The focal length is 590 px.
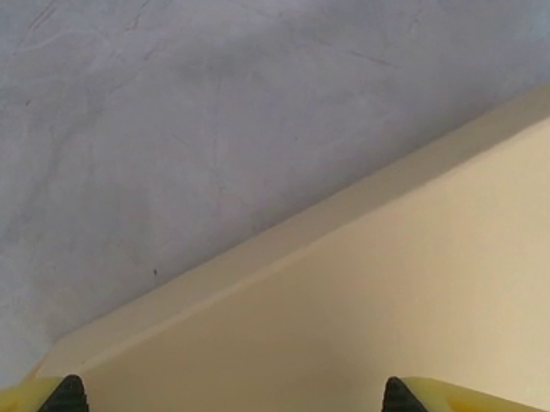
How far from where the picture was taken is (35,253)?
130mm

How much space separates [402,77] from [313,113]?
0.028 m

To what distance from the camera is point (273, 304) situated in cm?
10.8

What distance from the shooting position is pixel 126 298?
0.445ft

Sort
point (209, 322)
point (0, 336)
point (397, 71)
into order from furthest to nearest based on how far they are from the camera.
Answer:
point (397, 71) → point (0, 336) → point (209, 322)

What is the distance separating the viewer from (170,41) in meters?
0.141

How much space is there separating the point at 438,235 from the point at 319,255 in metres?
0.023

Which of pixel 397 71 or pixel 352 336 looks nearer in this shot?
pixel 352 336

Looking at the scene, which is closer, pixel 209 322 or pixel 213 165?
pixel 209 322

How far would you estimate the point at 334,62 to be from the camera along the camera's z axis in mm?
154

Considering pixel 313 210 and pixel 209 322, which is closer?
pixel 209 322

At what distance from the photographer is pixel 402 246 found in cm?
11.2

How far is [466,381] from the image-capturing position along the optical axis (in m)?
0.119

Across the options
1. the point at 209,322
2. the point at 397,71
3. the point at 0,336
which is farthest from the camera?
the point at 397,71

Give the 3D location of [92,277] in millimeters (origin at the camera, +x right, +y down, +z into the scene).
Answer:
(-42, 17, 133)

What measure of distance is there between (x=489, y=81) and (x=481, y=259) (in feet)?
0.234

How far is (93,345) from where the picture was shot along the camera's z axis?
0.111 m

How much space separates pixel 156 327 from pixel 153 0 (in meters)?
0.080

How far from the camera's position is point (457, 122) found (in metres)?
0.165

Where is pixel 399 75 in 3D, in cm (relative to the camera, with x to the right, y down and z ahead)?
(3.3, -3.5, 16.0)

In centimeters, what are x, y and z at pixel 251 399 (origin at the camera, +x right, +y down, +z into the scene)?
(-0.4, 3.5, 10.8)

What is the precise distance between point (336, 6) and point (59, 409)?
0.119 meters

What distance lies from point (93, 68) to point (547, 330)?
0.372 ft
